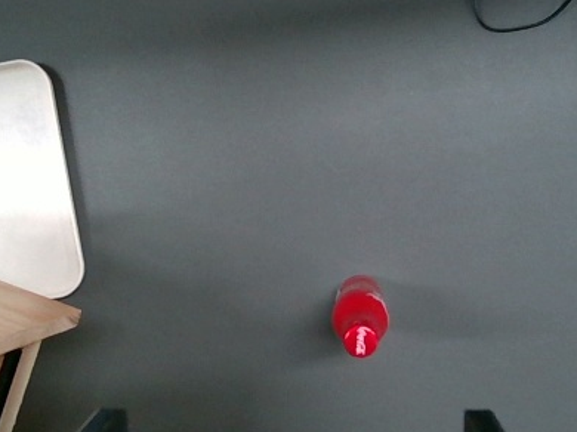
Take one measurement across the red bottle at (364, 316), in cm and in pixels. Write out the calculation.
Physical size ≈ 5.0 cm
Edges: (332, 316), (388, 316)
Size in the image = 388 - 332 = 56 px
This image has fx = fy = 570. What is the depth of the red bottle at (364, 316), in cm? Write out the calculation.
Distance = focal length * physical size / size in the image = 570 * 5.0 / 56 = 50.9 cm
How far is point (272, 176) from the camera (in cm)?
63.4
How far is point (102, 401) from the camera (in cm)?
65.8
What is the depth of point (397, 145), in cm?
62.8
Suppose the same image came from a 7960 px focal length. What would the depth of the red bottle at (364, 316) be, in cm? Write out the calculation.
Distance = focal length * physical size / size in the image = 7960 * 5.0 / 56 = 710.7 cm
